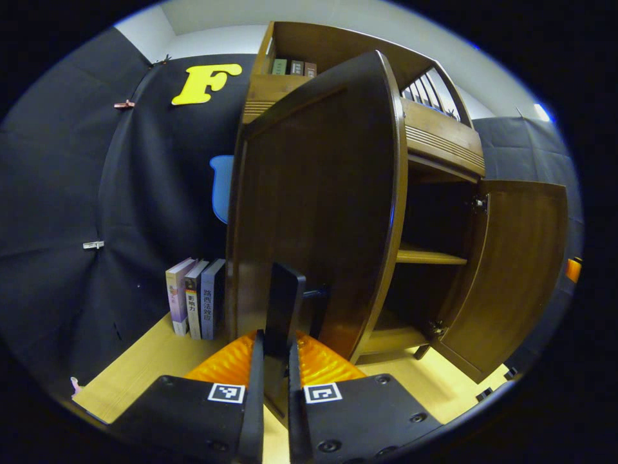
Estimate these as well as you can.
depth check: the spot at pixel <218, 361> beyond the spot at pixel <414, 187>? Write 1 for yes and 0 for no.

0

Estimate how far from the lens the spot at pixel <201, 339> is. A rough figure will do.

Roughly 480 mm

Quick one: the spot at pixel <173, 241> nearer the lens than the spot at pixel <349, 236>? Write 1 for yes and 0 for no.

0

